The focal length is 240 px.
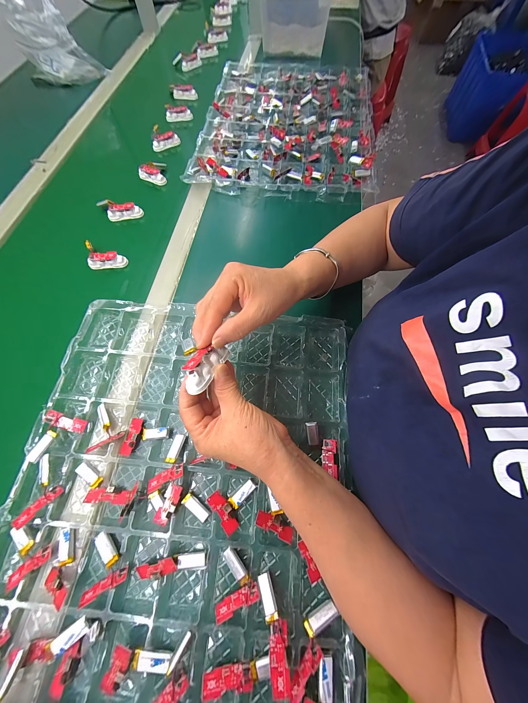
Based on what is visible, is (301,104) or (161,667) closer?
(161,667)

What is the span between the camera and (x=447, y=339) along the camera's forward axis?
0.663ft

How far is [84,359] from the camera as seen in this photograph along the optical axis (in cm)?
32.9

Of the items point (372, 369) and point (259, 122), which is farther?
point (259, 122)

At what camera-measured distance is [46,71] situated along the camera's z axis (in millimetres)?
589

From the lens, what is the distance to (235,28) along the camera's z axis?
0.747 metres

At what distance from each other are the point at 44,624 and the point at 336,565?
0.940 ft

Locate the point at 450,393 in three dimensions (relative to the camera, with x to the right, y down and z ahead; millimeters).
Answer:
(150, 34, 191)

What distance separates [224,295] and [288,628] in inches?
12.71

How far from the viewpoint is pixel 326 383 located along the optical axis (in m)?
0.324

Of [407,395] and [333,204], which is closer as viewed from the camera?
[407,395]

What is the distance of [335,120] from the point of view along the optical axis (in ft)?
1.785

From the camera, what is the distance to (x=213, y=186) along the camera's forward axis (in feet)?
1.500

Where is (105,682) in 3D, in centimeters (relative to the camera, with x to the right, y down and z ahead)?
(-14.2, 29.8, 21.3)

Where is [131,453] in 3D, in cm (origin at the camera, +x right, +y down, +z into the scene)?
(-16.1, 12.5, 28.9)

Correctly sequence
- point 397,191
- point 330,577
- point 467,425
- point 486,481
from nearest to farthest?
1. point 486,481
2. point 467,425
3. point 330,577
4. point 397,191

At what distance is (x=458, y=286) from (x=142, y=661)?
44.0 centimetres

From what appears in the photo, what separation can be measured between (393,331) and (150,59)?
1.048 m

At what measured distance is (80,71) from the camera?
0.600m

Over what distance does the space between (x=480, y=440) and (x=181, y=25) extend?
150.2cm

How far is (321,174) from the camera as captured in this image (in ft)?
1.572

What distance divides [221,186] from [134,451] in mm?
479

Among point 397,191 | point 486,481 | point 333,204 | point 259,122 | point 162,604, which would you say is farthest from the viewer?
point 397,191
